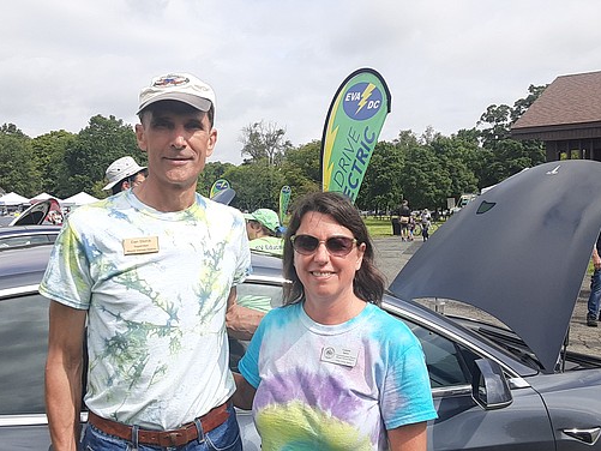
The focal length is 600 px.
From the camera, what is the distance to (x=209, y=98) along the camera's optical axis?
5.85 ft

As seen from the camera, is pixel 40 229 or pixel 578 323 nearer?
pixel 40 229

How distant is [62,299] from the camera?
5.22 ft

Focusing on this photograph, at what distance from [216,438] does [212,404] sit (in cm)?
10

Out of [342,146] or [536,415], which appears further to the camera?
[342,146]

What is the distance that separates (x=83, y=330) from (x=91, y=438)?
31 centimetres

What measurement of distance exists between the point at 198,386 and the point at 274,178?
70.1 metres

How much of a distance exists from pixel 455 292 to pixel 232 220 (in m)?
1.54

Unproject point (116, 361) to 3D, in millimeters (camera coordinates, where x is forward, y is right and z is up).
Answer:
(1626, -503, -373)

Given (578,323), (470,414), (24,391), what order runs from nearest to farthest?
1. (24,391)
2. (470,414)
3. (578,323)

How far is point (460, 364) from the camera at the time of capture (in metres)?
2.59

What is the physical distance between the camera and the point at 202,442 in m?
1.68

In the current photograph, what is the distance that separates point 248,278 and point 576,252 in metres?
1.44

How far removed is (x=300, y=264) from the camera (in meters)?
1.71

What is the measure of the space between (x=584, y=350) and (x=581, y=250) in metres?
4.66

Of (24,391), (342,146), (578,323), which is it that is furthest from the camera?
(578,323)

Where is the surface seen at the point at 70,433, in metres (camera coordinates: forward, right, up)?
(1.62, -0.63, -0.57)

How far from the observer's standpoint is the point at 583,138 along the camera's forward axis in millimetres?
21076

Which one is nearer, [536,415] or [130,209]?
[130,209]

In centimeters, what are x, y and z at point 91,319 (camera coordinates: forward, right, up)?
(166, -58, -26)

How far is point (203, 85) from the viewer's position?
1.78m

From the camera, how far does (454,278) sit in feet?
10.1

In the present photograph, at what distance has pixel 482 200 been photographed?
3374mm
